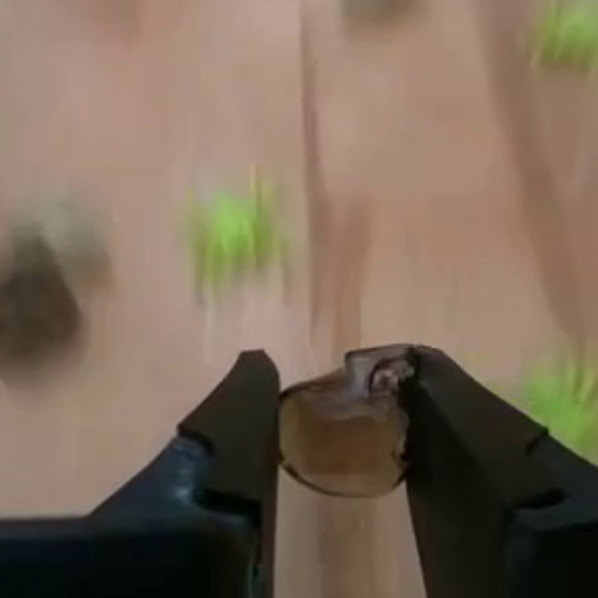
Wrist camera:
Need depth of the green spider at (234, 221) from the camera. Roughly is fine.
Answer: Maybe 0.16 m.
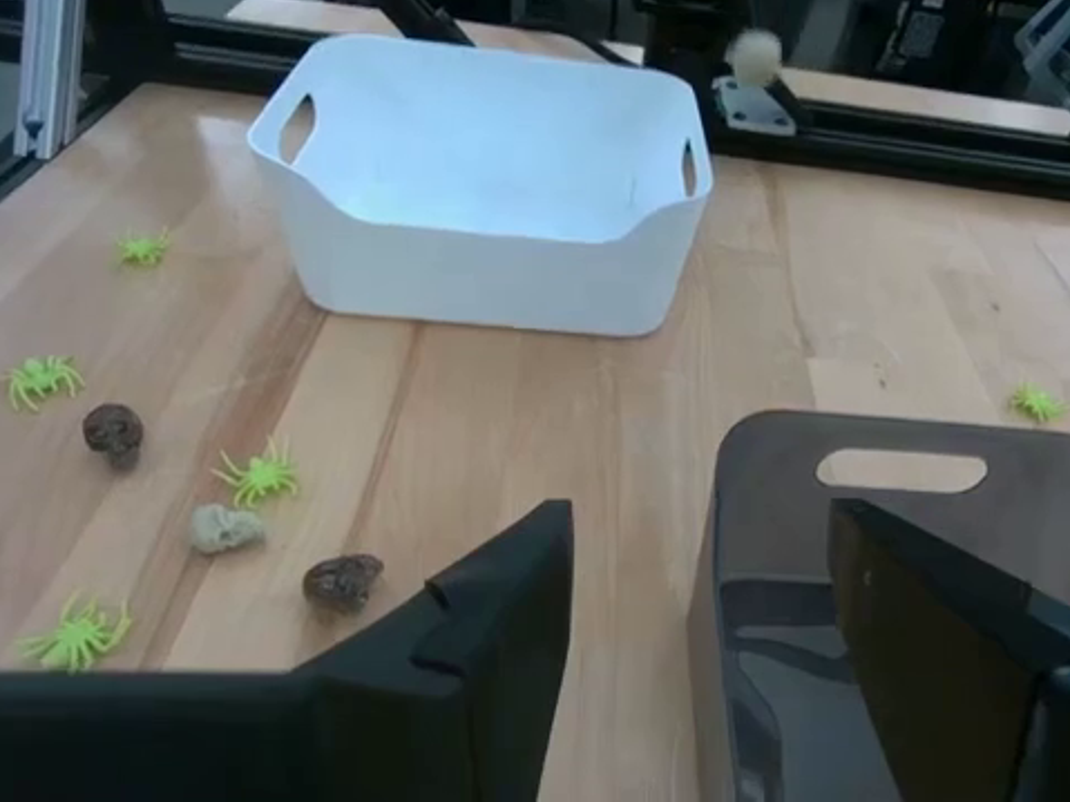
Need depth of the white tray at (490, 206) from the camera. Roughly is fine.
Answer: Maybe 0.42 m.
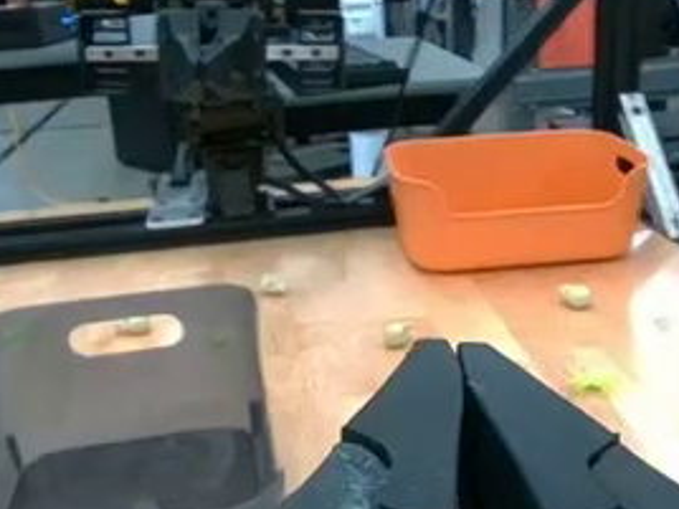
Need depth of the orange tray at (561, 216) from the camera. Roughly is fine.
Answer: Maybe 0.63 m.
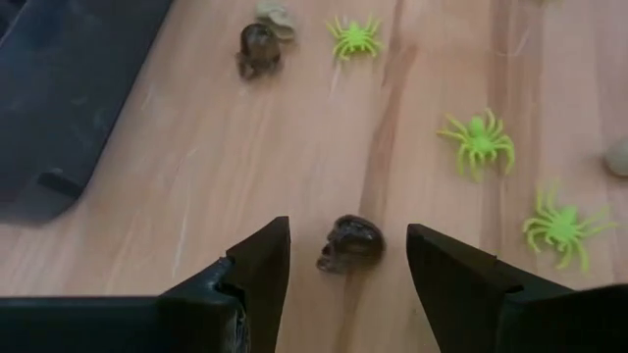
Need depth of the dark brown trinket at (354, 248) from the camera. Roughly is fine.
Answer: Maybe 0.11 m.
